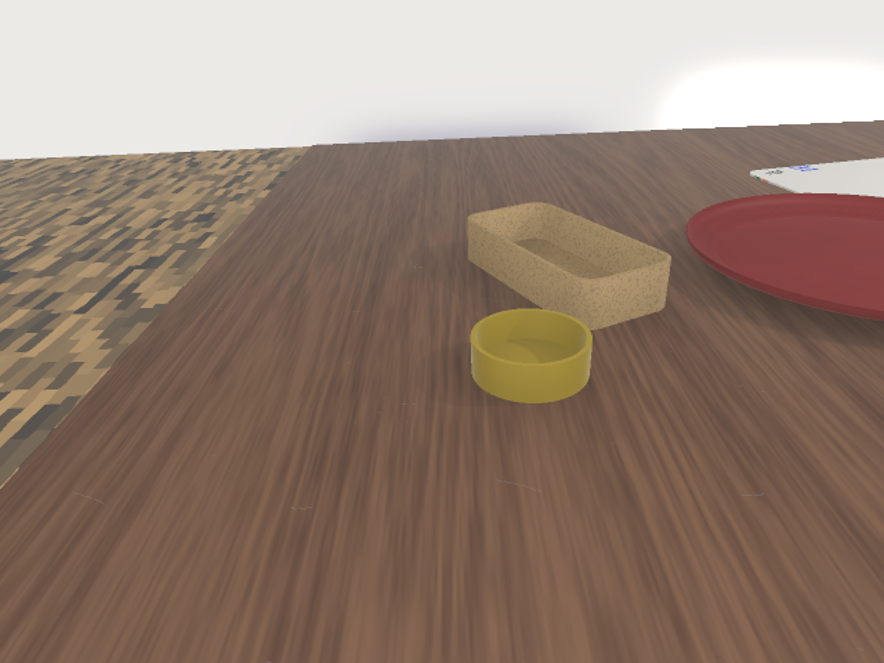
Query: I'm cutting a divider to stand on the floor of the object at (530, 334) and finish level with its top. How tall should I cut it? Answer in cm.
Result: 2
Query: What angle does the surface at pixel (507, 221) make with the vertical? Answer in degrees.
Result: 0
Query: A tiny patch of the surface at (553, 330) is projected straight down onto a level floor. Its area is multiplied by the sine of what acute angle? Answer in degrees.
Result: 0
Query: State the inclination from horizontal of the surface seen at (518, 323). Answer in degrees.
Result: 90
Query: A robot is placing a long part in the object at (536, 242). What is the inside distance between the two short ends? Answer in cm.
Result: 15
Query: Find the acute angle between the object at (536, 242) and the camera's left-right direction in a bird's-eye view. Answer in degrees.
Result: 64
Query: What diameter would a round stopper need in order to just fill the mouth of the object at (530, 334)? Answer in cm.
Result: 6
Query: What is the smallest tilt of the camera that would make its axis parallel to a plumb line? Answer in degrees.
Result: 62
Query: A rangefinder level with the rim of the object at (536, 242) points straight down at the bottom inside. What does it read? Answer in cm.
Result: 3
